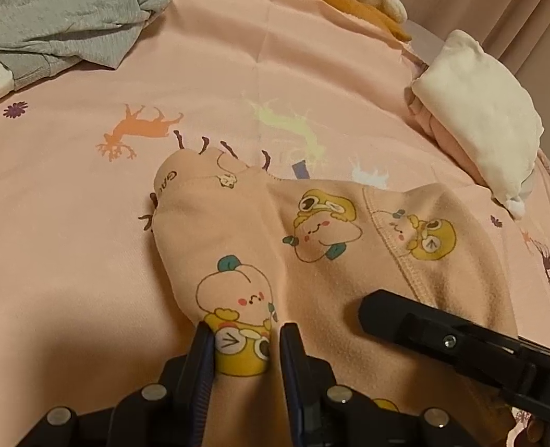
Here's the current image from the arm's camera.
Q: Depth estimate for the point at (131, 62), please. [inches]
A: It's roughly 11.8 in from the lens.
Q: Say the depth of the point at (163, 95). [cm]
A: That's 27.6 cm.
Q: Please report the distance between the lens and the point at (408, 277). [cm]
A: About 13.2 cm.
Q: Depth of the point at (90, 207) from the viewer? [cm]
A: 17.6 cm.
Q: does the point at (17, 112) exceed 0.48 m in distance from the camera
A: No.
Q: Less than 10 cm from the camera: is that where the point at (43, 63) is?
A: No.
